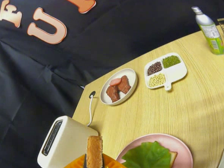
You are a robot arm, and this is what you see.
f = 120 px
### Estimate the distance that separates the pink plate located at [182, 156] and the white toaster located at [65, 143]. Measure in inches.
Approx. 12.6 inches.

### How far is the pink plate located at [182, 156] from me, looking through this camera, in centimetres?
Approx. 18.8 centimetres.

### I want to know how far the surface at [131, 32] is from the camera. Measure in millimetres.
Approx. 638 millimetres.

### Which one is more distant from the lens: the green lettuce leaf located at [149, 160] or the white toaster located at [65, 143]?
The white toaster.

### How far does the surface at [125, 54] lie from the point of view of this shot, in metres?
Approx. 0.789 metres.

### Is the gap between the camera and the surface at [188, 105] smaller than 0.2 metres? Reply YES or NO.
NO.

